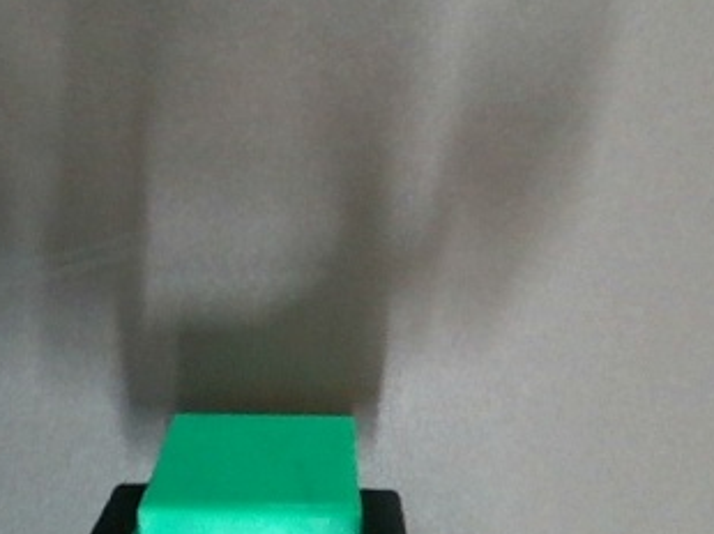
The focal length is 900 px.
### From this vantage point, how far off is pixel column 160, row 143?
0.157 m

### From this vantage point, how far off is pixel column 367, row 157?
0.161 m

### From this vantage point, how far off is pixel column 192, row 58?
0.152 m

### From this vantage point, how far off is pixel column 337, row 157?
0.160 m

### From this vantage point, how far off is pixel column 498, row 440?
0.183 m

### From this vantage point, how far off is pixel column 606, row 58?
0.157 m

